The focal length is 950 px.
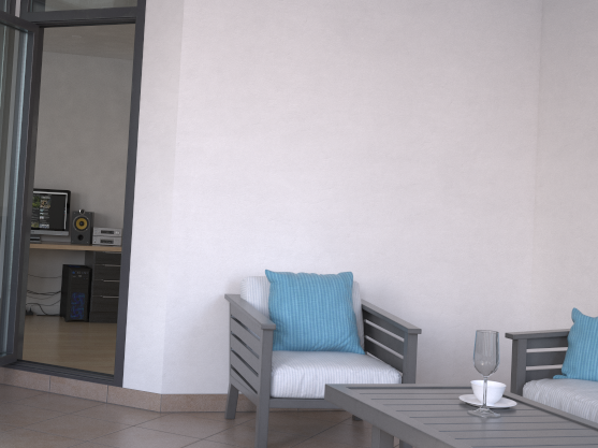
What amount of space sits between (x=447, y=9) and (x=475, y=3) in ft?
0.64

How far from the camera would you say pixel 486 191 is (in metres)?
5.89

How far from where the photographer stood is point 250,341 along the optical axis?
4722mm

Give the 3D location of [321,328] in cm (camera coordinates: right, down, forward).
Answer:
(11, 53, 494)

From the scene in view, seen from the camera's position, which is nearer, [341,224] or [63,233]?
[341,224]

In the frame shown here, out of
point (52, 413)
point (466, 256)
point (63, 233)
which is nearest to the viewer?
point (52, 413)

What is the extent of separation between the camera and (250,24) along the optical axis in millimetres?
5282

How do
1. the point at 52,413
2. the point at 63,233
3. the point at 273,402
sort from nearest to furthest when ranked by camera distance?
the point at 273,402 → the point at 52,413 → the point at 63,233

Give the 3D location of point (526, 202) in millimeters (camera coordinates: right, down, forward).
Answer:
(1386, -138, 5992)

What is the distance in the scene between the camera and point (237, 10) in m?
5.25

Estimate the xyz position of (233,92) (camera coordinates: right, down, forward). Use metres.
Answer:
(-0.36, -0.73, 5.26)

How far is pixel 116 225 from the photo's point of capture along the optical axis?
989 cm

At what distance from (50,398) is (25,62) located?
6.39 feet

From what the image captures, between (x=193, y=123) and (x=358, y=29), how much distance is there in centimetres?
114

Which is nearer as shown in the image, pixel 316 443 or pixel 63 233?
pixel 316 443

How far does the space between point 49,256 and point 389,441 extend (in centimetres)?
676

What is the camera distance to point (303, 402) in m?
4.57

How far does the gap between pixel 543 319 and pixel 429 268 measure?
76cm

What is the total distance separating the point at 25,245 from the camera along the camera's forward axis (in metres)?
5.69

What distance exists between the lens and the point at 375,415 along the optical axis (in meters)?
3.35

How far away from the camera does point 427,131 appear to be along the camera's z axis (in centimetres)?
572

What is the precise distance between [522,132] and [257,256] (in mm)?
1868

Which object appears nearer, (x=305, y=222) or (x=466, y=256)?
(x=305, y=222)
